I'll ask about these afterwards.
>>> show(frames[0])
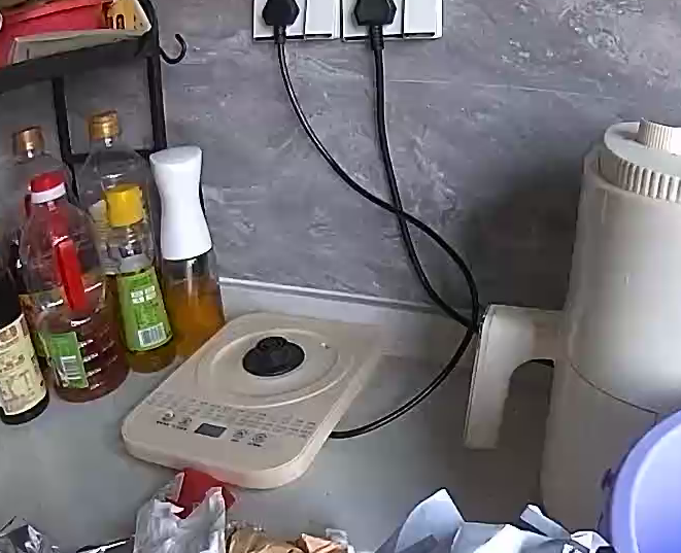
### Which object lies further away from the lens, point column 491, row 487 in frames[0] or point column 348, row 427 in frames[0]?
point column 348, row 427 in frames[0]

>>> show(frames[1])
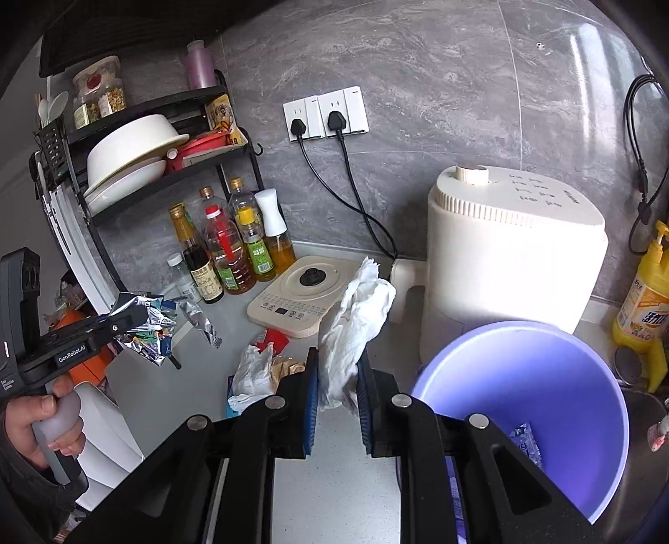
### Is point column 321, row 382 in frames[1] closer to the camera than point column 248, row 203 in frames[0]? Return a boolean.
true

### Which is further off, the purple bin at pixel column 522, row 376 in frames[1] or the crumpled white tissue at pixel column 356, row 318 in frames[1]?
purple bin

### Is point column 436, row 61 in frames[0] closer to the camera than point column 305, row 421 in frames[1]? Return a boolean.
false

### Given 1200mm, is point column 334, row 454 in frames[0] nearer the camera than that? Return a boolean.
true

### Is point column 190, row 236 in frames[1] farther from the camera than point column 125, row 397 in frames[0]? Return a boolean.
false

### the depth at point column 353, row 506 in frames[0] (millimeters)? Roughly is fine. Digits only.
433

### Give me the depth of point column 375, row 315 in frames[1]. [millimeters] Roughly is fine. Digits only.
114

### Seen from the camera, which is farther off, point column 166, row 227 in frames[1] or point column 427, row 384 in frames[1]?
point column 166, row 227 in frames[1]

